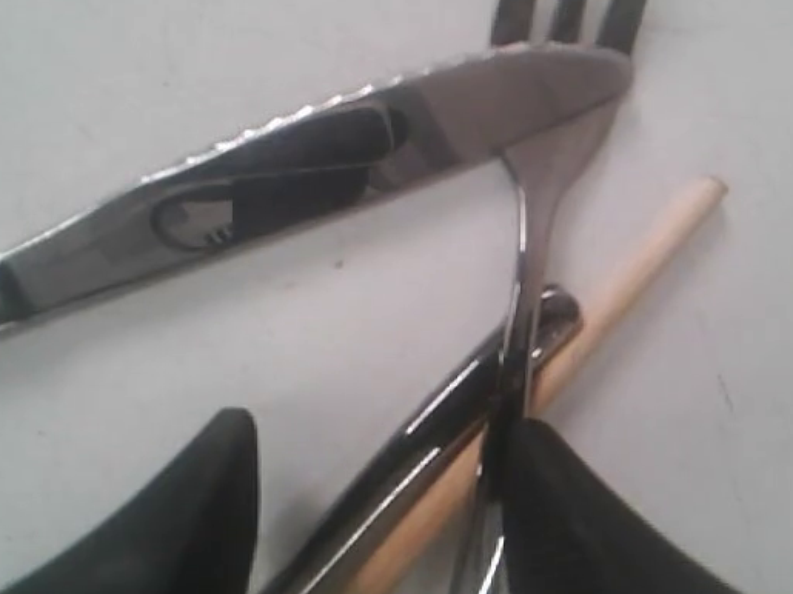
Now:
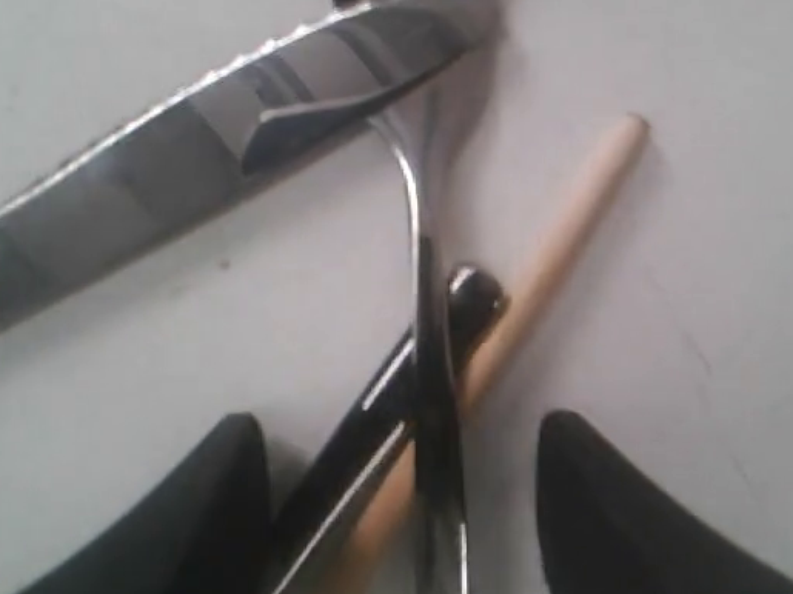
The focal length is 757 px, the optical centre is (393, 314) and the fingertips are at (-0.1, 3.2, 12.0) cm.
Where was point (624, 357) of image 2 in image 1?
[663, 385]
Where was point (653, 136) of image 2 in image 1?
[727, 197]
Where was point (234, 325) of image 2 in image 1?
[334, 322]
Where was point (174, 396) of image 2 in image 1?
[270, 382]
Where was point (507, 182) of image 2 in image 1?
[599, 221]
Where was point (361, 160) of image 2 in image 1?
[482, 185]
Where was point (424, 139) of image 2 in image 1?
[541, 174]
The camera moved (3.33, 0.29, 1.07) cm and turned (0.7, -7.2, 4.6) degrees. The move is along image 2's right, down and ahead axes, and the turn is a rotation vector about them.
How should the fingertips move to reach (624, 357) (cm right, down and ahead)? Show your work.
In image 1: (663, 385)
Lens distortion: small
Without the rotation = (663, 385) rotated by (-0.7, 7.2, -4.6) degrees = (782, 371)
Parallax in x = 782 - 624 = 158 px
Pixels from centre = 782 - 393 = 389 px
Depth = (focal length × move right - pixels from centre × move ahead) / parallax = (757 × 3.33 - 389 × 1.07) / 158 = (2520.81 - 416.23) / 158 = 2104.58 / 158 = 13.3 cm
Right of the camera = (x - centre x) × depth / focal length = (624 - 393) × 13.3 / 757 = 4.1 cm
Down from the camera = (y - centre y) × depth / focal length = (357 - 314) × 13.3 / 757 = 0.8 cm
From the fingertips = (right, down, depth) - fingertips = (4.1, 0.8, 13.3) - (-0.1, 3.2, 12.0) = (4.2, -2.4, 1.3) cm
Between the fingers? no
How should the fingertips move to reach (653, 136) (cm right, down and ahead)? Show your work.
In image 1: (727, 197)
Lens distortion: small
Without the rotation = (727, 197) rotated by (-0.7, 7.2, -4.6) degrees = (836, 167)
Parallax in x = 836 - 653 = 183 px
Pixels from centre = 836 - 393 = 443 px
Depth = (focal length × move right - pixels from centre × move ahead) / parallax = (757 × 3.33 - 443 × 1.07) / 183 = (2520.81 - 474.01) / 183 = 2046.8 / 183 = 11.2 cm
Right of the camera = (x - centre x) × depth / focal length = (653 - 393) × 11.2 / 757 = 3.8 cm
Down from the camera = (y - centre y) × depth / focal length = (136 - 314) × 11.2 / 757 = -2.6 cm
From the fingertips = (right, down, depth) - fingertips = (3.8, -2.6, 11.2) - (-0.1, 3.2, 12.0) = (3.9, -5.8, -0.8) cm
Between the fingers? no
